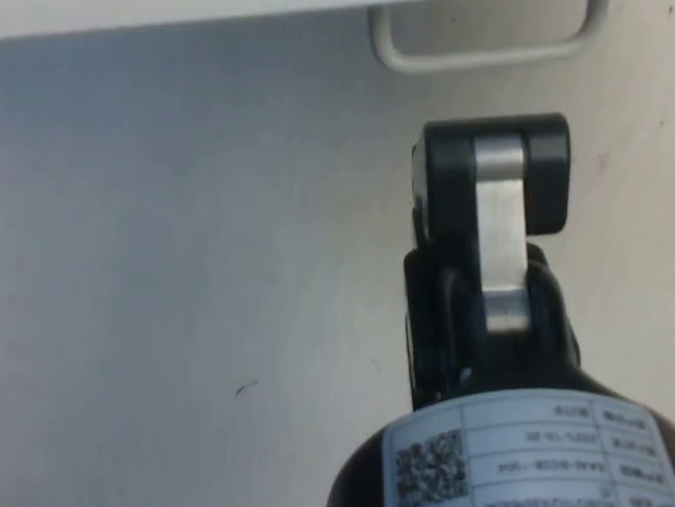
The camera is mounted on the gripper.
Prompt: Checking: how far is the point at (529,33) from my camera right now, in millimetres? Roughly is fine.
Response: 448 millimeters

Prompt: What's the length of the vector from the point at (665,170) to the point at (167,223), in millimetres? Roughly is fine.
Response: 286 millimeters

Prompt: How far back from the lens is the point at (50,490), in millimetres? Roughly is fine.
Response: 493 millimeters

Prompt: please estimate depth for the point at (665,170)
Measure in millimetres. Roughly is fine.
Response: 458 millimeters

